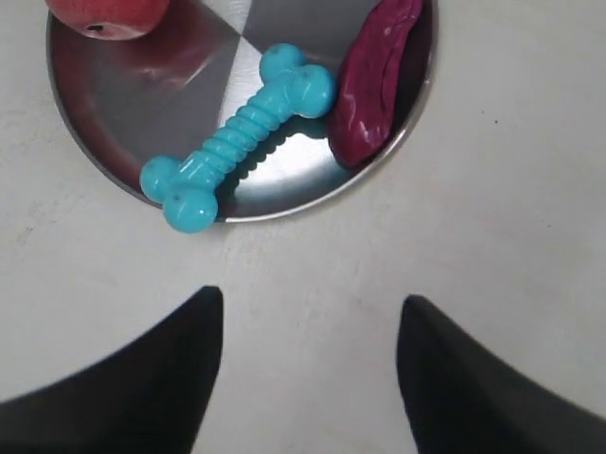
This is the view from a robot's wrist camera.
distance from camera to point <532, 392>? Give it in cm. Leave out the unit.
7.6

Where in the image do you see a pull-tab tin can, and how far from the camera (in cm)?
No pull-tab tin can visible

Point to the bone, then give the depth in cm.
<238, 137>, 28.3 centimeters

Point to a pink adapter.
No pink adapter in this image

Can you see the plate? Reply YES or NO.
YES

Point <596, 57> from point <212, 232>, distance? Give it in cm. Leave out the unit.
27.7

